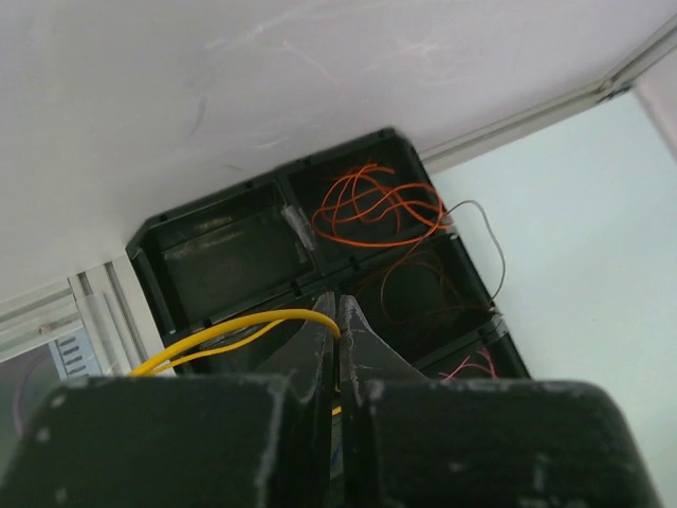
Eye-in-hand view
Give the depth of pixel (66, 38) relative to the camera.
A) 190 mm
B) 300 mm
A
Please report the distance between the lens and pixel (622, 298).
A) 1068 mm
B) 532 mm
B
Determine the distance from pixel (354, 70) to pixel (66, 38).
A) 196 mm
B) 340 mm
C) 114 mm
A
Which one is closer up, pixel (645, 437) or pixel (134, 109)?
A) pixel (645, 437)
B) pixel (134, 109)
B
